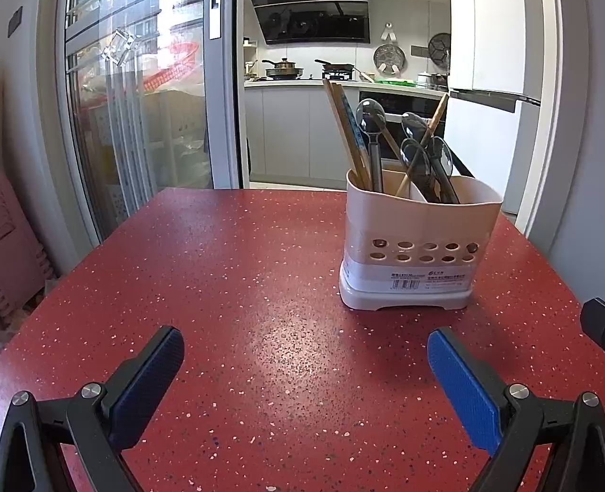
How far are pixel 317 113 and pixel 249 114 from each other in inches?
20.26

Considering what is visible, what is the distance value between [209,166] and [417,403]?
2.087 ft

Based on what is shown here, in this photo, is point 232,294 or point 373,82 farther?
point 373,82

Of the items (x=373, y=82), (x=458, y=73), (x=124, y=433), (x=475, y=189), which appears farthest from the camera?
(x=373, y=82)

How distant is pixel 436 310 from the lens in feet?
0.974

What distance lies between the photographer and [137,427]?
0.215 feet

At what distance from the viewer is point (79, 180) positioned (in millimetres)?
802

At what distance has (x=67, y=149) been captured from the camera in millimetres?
743

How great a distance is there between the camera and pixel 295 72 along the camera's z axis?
6.379ft

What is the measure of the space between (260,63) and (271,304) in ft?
7.824

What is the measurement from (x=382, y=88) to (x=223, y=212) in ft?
5.266

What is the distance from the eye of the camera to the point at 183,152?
30.20 inches

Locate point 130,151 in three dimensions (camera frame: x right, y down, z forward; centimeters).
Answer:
(-48.8, -26.8, 70.0)

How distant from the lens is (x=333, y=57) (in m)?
2.024

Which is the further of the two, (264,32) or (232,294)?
(264,32)

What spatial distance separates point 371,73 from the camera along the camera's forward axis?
2014 millimetres

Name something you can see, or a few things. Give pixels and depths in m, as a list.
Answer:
- red table (226, 280): 0.350 m
- utensil caddy (421, 246): 0.257 m
- single chopstick (430, 132): 0.285 m
- chopsticks (342, 127): 0.285 m

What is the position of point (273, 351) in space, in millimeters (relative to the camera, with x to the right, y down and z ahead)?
(-26, 97, 258)
